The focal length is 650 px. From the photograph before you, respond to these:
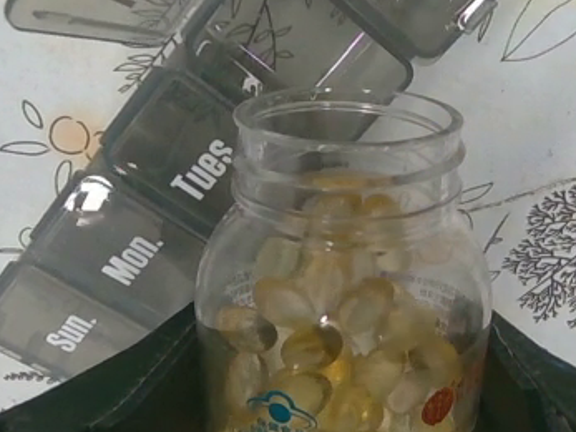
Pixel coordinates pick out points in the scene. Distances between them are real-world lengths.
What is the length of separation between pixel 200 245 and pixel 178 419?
0.154ft

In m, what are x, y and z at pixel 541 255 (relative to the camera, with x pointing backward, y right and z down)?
(-0.172, 0.069, 0.011)

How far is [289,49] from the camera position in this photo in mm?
145

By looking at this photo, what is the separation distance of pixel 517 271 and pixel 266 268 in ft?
0.338

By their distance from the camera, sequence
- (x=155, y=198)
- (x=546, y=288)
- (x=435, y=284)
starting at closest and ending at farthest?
(x=435, y=284) → (x=155, y=198) → (x=546, y=288)

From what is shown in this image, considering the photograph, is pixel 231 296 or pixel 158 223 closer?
pixel 231 296

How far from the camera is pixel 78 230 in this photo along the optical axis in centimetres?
14.3

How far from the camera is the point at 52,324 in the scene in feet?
0.511

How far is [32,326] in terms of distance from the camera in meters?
0.156

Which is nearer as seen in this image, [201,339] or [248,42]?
[201,339]

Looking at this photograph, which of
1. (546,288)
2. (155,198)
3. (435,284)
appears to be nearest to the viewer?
(435,284)

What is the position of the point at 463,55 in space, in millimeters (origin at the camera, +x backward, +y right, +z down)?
(-145, 40, -36)

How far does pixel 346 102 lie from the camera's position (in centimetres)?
11.3

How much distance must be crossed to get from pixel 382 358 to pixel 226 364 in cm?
2.5

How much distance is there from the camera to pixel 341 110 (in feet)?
0.365

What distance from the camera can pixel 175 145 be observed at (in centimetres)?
13.3

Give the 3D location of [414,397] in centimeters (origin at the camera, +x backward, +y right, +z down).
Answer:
(-9.5, 1.9, 2.7)

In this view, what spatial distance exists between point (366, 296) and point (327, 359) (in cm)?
1.1

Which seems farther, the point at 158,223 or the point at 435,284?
the point at 158,223

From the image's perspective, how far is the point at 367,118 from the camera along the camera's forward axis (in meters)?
0.110

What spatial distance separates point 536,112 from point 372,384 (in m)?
0.089

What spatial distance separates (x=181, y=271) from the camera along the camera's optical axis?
0.148m
